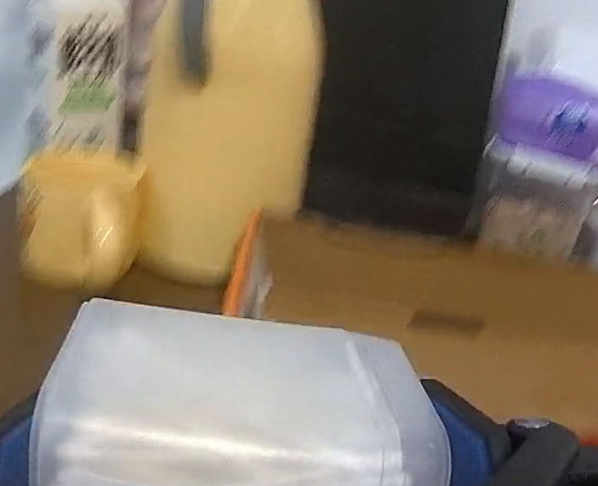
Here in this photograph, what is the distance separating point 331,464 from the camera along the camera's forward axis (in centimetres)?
11.2

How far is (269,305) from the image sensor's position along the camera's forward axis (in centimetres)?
48.0

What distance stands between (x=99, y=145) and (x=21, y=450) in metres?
0.504

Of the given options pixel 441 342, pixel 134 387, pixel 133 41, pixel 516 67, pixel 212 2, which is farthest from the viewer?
pixel 516 67

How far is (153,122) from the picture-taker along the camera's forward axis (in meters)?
0.487

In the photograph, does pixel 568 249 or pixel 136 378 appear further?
pixel 568 249

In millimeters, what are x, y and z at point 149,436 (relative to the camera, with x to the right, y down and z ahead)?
(-27, 35, 112)

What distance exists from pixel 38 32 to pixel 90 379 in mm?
507

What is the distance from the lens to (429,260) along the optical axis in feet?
1.582

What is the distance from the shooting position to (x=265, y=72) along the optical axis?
1.515ft

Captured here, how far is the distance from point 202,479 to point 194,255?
1.313 feet

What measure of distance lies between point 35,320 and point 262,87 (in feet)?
0.761

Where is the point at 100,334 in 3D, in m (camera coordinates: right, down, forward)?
(-0.042, 0.020, 0.133)

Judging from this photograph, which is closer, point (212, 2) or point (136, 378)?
point (136, 378)

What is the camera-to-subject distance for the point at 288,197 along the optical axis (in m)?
0.524

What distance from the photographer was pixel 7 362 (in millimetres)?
363

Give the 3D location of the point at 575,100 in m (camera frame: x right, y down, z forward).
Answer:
(0.262, -0.132, 0.562)

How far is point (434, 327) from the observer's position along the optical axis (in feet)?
1.623

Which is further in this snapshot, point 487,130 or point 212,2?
point 487,130

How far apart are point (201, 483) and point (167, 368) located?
0.027 metres

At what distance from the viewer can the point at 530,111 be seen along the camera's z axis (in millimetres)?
571

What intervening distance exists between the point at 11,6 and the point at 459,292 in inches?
23.78

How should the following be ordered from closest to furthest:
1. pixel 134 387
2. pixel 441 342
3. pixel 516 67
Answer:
pixel 134 387 → pixel 441 342 → pixel 516 67
